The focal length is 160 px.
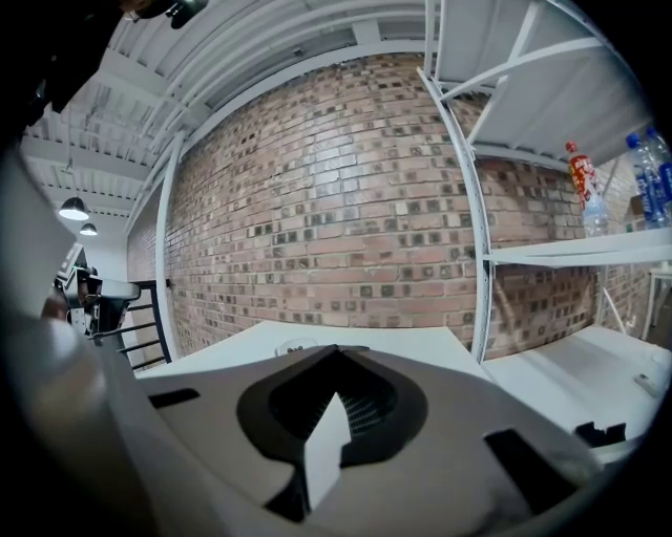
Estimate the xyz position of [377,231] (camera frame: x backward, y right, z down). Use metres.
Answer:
(-0.588, 0.160, -0.129)

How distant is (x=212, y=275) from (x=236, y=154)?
2.760 ft

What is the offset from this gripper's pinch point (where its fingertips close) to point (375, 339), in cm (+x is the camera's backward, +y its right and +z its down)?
(-39.8, 14.3, 20.4)

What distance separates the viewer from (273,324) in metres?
0.692

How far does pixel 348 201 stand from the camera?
24.43 inches

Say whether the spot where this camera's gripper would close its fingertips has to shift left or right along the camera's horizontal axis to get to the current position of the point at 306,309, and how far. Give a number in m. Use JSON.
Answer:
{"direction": "left", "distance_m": 0.126}

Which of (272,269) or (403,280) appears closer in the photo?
(403,280)

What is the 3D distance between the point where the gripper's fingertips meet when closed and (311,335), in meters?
0.522

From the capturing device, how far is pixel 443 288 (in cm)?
51.5

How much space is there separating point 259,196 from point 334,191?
426mm

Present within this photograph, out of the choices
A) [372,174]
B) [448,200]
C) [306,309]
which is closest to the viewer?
[448,200]

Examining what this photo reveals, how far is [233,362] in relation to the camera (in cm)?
37.1

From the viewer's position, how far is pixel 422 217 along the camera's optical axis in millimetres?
535

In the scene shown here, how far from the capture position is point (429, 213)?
526 millimetres

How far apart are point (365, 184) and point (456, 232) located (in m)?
0.398

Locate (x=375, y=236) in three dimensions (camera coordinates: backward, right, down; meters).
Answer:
(-0.590, 0.152, -0.108)

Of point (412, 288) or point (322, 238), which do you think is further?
point (322, 238)

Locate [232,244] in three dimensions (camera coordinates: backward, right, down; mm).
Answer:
(-830, -607, -117)

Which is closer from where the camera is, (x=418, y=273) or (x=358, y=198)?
(x=418, y=273)

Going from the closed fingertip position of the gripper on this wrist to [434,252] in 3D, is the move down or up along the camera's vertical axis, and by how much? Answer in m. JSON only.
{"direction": "up", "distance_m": 0.099}

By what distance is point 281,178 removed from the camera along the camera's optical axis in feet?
2.366

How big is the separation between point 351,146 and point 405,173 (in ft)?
0.911

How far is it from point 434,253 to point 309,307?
554 millimetres

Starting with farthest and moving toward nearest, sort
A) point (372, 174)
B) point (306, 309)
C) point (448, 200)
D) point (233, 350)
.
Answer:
1. point (306, 309)
2. point (372, 174)
3. point (448, 200)
4. point (233, 350)

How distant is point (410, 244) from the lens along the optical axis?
1.809 ft

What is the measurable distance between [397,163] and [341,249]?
0.426 metres

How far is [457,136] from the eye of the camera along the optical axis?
0.421 metres
